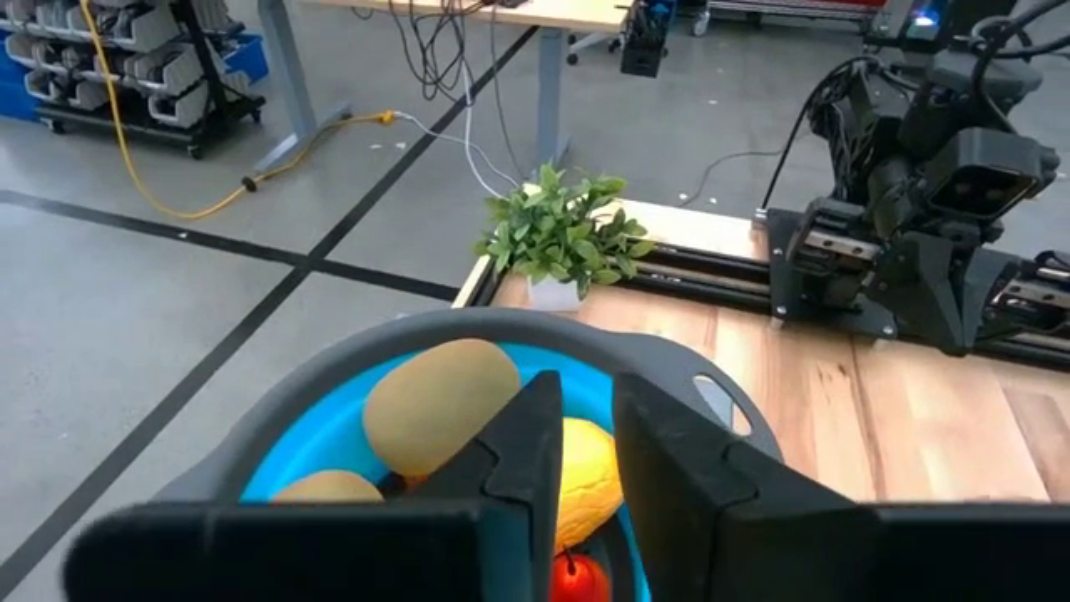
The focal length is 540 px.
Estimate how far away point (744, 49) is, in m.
3.782
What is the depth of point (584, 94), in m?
3.150
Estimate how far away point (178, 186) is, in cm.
228.2
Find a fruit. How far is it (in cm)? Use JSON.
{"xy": [592, 495], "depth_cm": 22.6}
